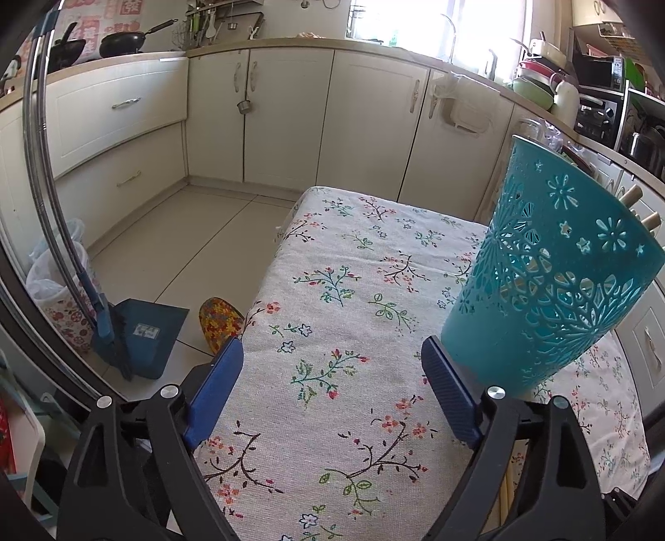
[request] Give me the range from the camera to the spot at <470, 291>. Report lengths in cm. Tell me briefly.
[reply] Somewhere near 15.2 cm.
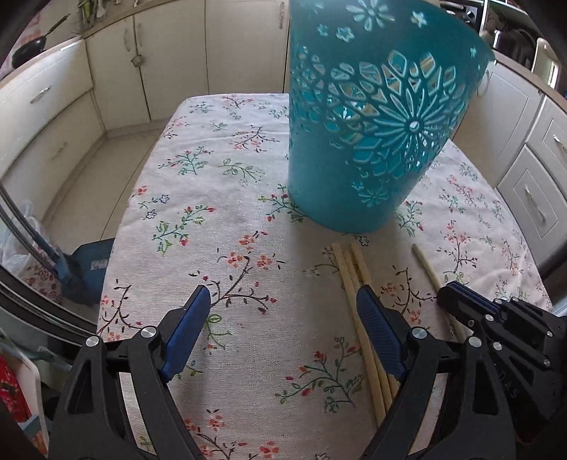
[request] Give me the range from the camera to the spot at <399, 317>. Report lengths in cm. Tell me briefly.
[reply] Somewhere near 8.1 cm.
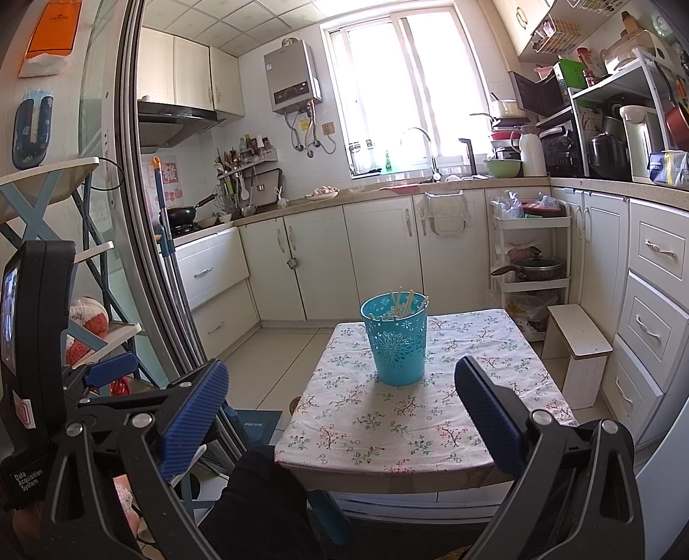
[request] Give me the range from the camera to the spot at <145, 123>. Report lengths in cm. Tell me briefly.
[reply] Somewhere near 110.4 cm.
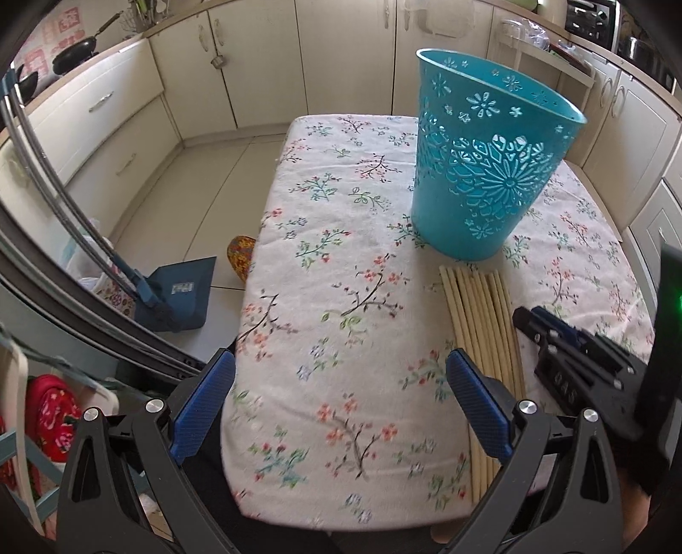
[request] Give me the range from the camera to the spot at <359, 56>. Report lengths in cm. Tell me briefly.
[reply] Somewhere near 74.4 cm.
